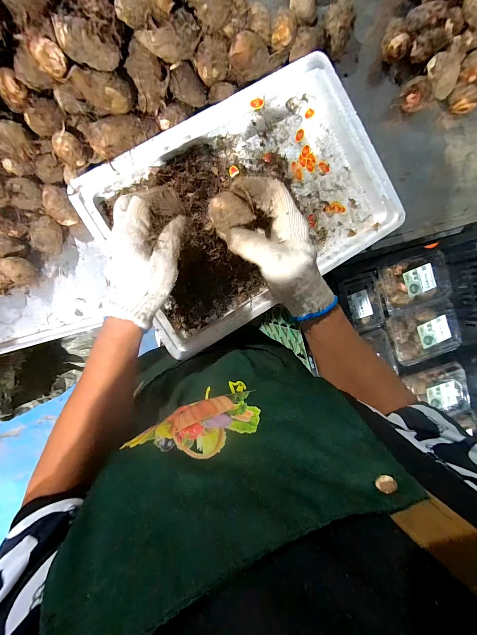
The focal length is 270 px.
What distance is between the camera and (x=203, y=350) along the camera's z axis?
41.4 cm

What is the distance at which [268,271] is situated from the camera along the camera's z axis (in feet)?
0.887

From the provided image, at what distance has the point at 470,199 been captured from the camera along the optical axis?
524mm

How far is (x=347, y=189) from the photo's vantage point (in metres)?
0.466

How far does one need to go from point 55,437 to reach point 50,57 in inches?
16.62

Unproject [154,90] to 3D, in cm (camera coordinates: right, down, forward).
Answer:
(-11.9, -31.9, 38.4)

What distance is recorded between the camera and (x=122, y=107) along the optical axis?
0.365m

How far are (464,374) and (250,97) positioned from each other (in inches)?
30.86

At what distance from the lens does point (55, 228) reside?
40.5cm

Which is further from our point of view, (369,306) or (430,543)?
(369,306)

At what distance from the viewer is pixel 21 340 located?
43.0 centimetres

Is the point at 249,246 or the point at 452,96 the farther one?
the point at 452,96

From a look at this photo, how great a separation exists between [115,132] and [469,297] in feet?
2.528

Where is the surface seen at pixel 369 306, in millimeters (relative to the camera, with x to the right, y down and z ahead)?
(301, -25, 630)

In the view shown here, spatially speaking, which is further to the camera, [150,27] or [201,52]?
[201,52]

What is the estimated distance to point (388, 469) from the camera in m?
0.186

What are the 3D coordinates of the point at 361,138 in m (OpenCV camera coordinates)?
(0.195, -0.285, 0.435)

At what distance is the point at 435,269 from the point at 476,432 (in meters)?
0.432

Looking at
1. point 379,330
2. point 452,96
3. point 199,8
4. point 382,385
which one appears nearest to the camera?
point 382,385

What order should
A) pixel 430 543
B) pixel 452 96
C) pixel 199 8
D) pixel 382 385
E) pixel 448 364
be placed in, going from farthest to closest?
pixel 448 364 → pixel 452 96 → pixel 199 8 → pixel 382 385 → pixel 430 543

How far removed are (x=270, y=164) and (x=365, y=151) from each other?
0.507 ft

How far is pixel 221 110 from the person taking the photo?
16.24 inches

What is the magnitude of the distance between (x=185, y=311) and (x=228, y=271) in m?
0.093
